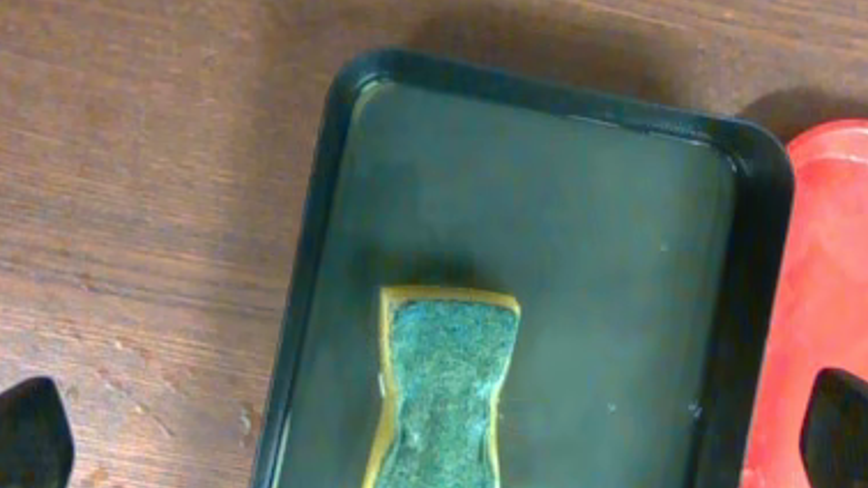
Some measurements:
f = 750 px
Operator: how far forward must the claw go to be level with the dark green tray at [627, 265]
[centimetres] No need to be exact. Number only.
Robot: 20
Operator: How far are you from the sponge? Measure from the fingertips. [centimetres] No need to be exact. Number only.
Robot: 21
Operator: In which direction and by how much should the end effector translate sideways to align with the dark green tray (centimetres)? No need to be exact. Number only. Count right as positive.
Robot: +8
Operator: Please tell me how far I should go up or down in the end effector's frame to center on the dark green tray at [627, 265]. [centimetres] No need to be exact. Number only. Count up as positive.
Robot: -12
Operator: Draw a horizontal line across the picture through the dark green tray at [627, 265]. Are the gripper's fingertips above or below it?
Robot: below
